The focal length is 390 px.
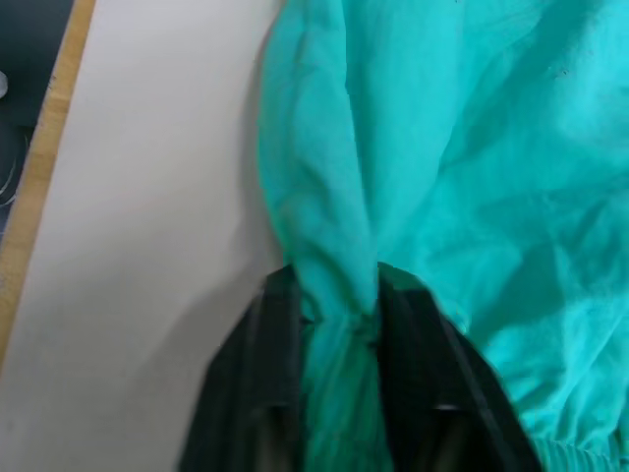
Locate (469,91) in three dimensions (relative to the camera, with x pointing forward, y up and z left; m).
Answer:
(0.124, 0.045, -0.051)

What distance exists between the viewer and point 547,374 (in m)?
0.10

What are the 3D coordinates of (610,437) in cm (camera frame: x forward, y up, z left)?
(10.7, -5.9, -8.6)

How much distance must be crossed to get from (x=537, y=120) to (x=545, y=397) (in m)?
0.08

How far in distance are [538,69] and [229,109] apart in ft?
0.33

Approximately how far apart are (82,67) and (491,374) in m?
0.14

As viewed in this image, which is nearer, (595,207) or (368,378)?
(368,378)

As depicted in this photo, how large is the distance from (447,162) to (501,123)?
0.02 meters

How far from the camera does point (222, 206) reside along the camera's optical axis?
113 mm

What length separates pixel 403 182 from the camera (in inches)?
3.87

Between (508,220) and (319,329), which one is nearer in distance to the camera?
(319,329)

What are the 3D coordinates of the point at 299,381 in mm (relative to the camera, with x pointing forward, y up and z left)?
(63, -25, 2)

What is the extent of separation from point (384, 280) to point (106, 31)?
0.12 metres

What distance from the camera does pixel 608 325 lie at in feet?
0.35

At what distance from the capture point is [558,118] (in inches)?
4.59

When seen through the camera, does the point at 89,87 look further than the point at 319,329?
Yes

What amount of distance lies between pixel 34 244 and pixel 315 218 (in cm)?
7.4

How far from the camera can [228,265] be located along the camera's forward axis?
0.353ft

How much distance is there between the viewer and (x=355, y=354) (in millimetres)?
77

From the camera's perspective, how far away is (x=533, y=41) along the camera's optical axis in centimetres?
12.9

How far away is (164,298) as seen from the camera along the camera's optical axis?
0.10 meters
